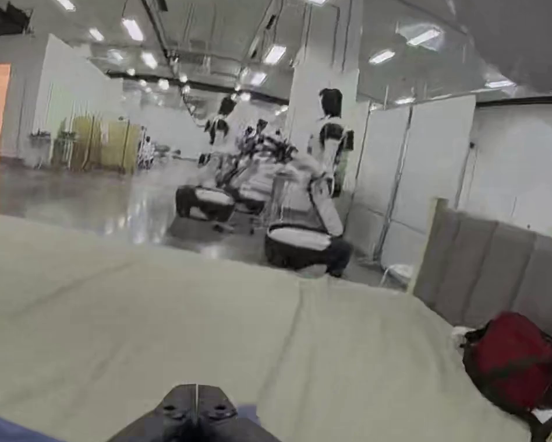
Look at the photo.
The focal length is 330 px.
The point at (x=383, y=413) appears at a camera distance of 0.47 metres.
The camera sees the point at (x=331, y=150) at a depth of 2.53 metres.
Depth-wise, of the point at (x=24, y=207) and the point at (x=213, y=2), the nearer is the point at (x=24, y=207).
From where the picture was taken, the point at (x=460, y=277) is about 0.97 metres away.
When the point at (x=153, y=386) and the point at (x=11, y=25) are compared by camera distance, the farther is the point at (x=11, y=25).
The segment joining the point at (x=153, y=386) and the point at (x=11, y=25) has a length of 7.98 metres.
